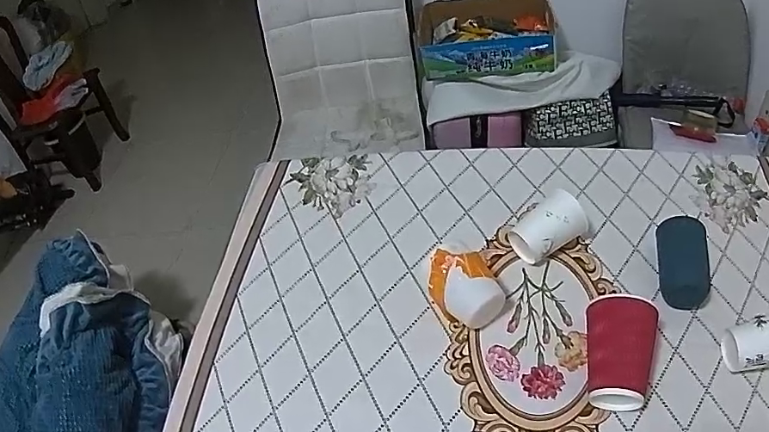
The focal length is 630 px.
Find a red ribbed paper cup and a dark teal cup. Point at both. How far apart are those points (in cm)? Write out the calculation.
Red ribbed paper cup: pixel (618, 350), depth: about 72.3 cm
Dark teal cup: pixel (682, 262), depth: about 81.2 cm
Difference across the image: about 15.9 cm
Depth difference = 81.2 - 72.3 = 8.9 cm
Distance = sqrt(difference across the image^2 + depth difference^2) = sqrt(15.9^2 + 8.9^2) = 18.2 cm
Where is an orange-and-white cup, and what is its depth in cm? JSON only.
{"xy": [467, 284], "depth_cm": 78.9}
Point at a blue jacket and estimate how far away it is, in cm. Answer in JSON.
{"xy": [46, 385], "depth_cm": 116.6}
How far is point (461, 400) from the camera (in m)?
0.766
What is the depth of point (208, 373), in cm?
83.1
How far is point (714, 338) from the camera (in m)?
0.800
